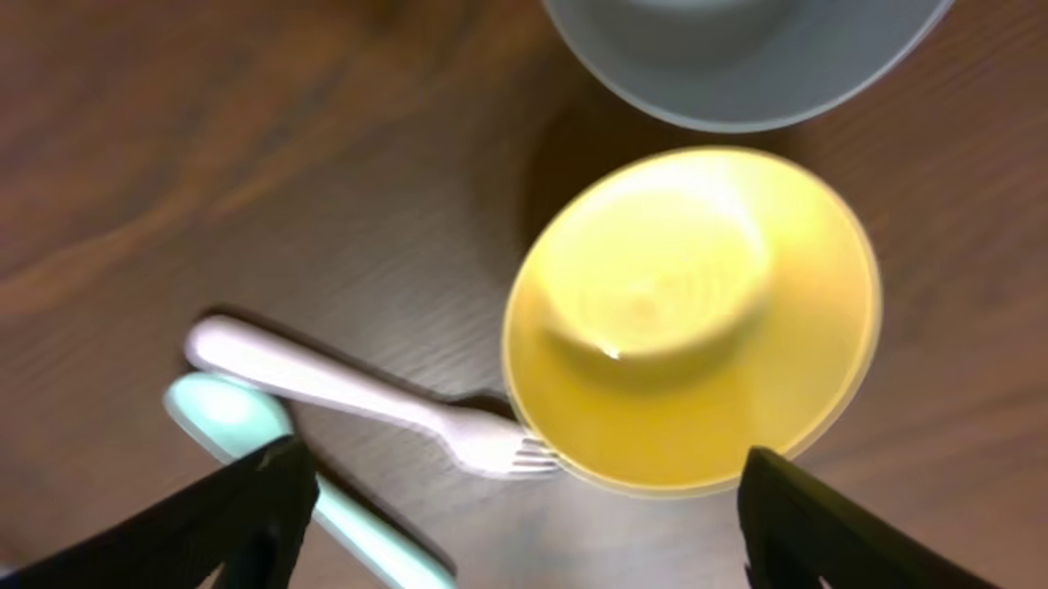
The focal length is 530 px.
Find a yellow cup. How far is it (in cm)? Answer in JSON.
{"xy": [693, 310], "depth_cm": 20.8}
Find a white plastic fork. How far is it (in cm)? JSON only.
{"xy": [496, 450], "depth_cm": 22.3}
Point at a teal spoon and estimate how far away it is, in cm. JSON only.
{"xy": [226, 414], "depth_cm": 21.2}
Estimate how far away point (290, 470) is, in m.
0.089
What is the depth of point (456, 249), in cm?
19.8
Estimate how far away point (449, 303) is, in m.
0.205
